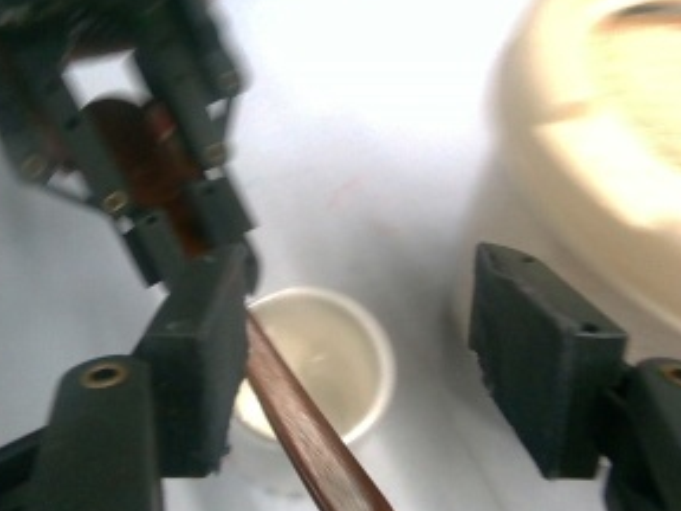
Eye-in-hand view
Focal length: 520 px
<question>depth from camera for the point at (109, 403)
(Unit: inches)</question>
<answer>2.5 inches</answer>
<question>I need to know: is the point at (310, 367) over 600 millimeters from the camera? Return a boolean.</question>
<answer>false</answer>
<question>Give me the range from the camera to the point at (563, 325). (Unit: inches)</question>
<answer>2.9 inches</answer>
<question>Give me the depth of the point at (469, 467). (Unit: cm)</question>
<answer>23.7 centimeters</answer>
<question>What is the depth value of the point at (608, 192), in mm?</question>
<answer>137 millimeters</answer>
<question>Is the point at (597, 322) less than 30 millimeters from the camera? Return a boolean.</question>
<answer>false</answer>
